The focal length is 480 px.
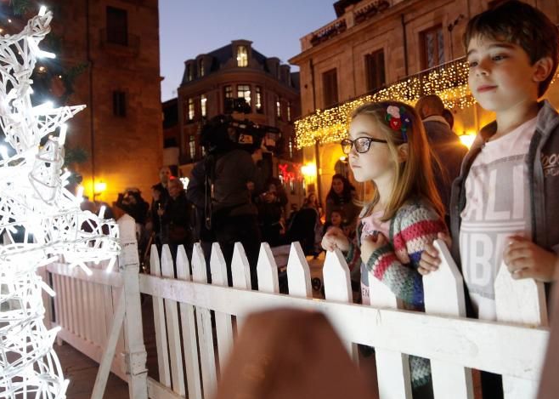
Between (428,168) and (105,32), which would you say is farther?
(105,32)

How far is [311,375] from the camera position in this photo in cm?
40

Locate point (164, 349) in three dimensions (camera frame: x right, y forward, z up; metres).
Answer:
(-0.76, 3.20, -0.99)

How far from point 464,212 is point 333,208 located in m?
5.88

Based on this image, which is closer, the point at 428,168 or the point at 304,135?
the point at 428,168

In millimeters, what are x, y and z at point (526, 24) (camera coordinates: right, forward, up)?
(793, 1539, 562)

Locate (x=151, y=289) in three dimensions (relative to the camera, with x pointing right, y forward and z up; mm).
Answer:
(-861, 3270, -608)

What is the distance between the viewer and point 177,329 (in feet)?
9.91

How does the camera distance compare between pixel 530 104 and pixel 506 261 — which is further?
pixel 530 104

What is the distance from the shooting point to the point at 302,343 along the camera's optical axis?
39cm

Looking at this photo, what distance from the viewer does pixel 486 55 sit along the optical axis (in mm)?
1581

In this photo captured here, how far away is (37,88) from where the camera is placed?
455cm

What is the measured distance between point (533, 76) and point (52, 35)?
371cm

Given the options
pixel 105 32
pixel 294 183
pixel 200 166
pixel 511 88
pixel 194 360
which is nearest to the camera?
pixel 511 88

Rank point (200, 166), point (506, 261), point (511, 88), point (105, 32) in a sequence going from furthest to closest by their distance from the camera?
point (105, 32) → point (200, 166) → point (511, 88) → point (506, 261)

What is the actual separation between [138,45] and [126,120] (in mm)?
3596

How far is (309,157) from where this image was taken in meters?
23.6

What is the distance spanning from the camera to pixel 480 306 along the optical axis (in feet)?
4.95

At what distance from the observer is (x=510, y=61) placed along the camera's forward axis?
155 centimetres

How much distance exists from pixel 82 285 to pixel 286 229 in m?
5.02

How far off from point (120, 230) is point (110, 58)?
786 inches

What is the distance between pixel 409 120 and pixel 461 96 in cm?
1531

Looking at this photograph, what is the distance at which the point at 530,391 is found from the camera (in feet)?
3.86
